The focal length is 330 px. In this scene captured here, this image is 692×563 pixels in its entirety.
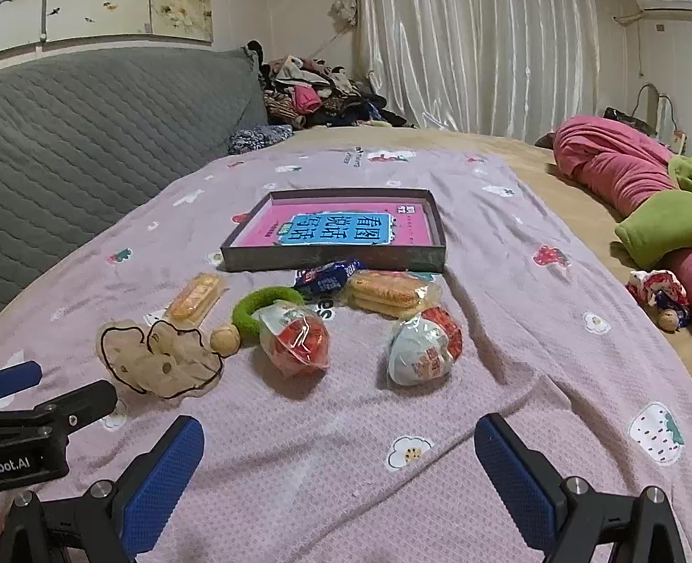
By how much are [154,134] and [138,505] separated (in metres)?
1.146

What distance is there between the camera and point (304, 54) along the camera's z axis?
227.0 centimetres

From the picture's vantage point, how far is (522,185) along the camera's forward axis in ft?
2.230

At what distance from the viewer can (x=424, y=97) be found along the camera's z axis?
7.413ft

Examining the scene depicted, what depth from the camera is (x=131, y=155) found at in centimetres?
78.1

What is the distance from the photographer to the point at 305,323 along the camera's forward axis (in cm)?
24.3

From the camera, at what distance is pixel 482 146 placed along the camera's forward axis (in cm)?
118.7

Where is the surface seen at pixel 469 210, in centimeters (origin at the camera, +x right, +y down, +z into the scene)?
(22.3, -13.3, 55.8)

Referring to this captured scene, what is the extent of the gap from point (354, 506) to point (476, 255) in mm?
353

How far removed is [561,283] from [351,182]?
46.9 cm

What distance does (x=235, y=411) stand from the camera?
0.222 meters

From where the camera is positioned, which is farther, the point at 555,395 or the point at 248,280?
the point at 248,280

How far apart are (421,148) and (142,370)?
1130mm

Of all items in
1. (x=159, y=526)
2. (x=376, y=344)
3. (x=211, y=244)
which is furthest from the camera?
(x=211, y=244)

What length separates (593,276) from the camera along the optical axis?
1.208 ft

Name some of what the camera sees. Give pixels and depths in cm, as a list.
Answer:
- white-and-red egg (424, 350): 22.0 cm
- red-wrapped egg (297, 342): 23.2 cm

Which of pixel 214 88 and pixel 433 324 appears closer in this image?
pixel 433 324

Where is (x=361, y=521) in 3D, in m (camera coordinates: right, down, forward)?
(0.010, 0.141, 0.155)
